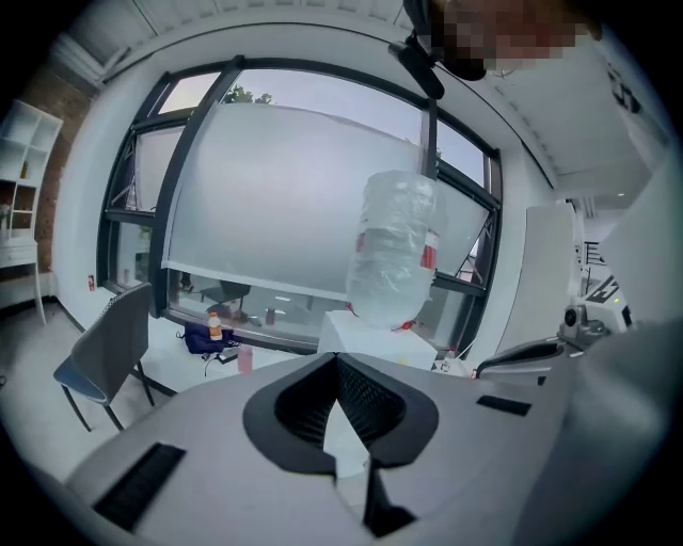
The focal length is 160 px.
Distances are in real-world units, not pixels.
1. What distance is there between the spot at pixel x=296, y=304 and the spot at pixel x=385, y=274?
78.4 cm
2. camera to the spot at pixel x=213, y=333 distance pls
77.2 cm
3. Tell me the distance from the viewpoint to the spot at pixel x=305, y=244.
95.1 cm
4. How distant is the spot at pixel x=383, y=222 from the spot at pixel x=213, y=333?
104.4 cm
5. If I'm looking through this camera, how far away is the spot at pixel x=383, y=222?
39.0 cm
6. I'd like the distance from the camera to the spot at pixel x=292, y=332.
105.8 cm
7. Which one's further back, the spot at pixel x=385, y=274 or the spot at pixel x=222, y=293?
The spot at pixel x=222, y=293
